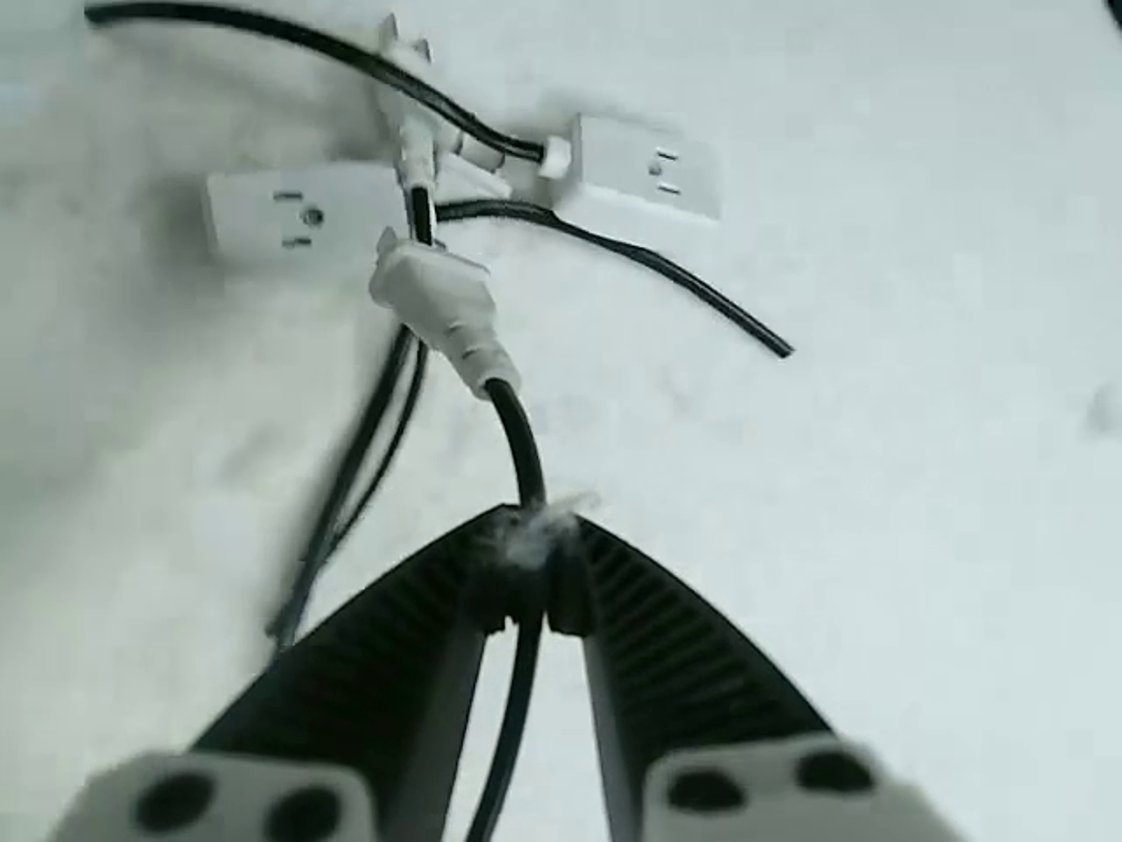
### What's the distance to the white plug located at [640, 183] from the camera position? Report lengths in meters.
0.249

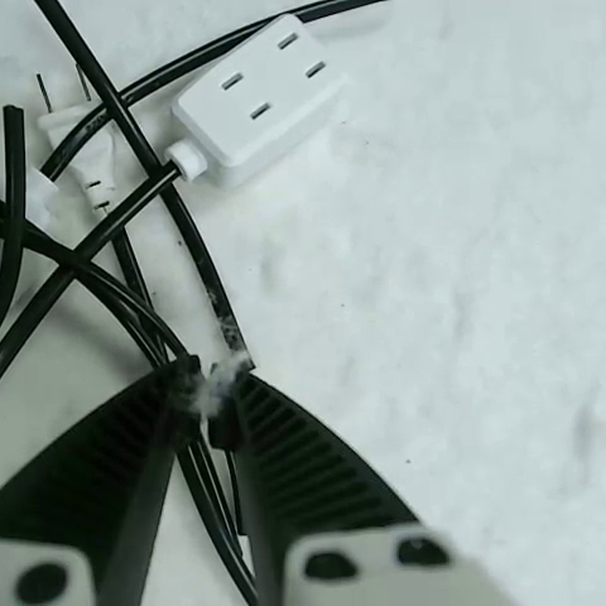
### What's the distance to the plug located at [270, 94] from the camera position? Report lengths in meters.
0.164

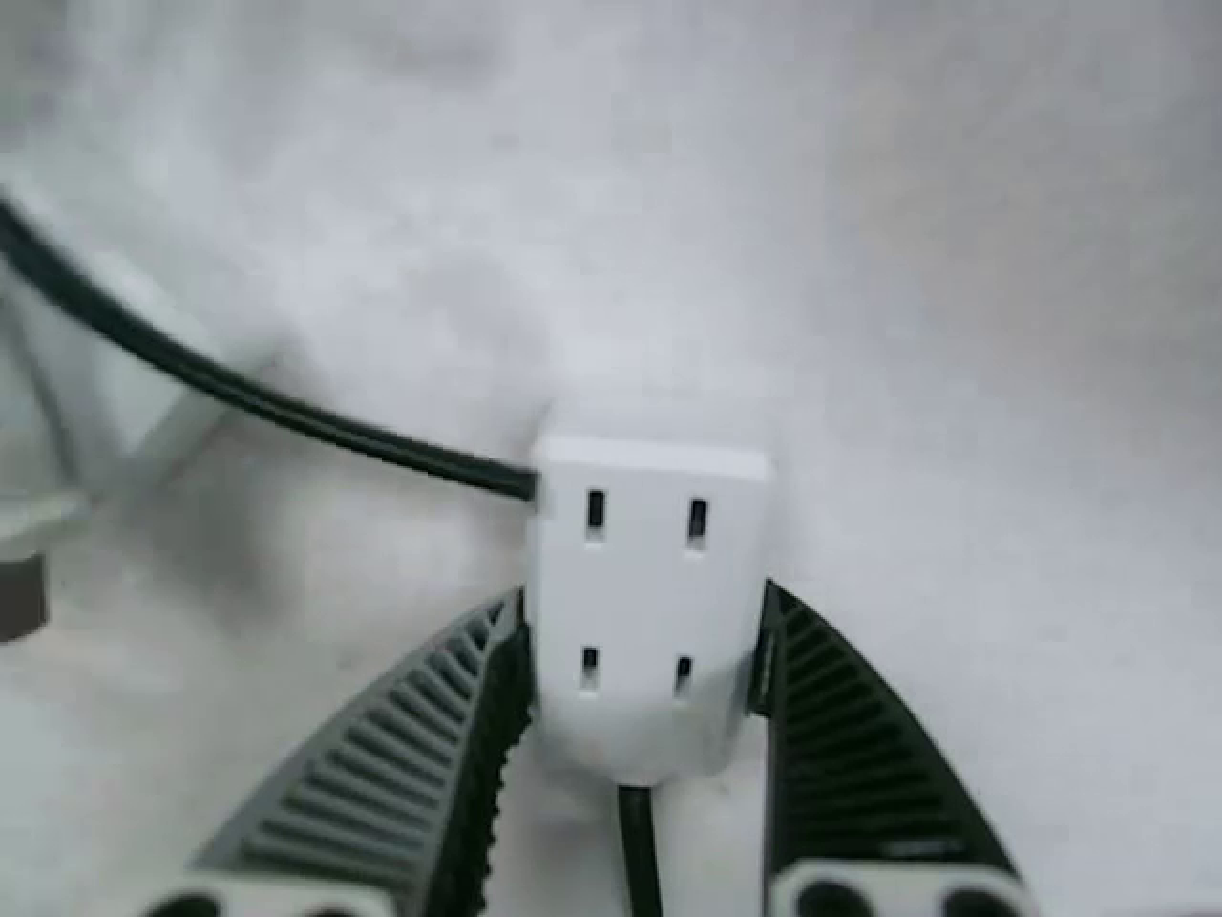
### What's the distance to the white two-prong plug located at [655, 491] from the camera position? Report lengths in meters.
0.105

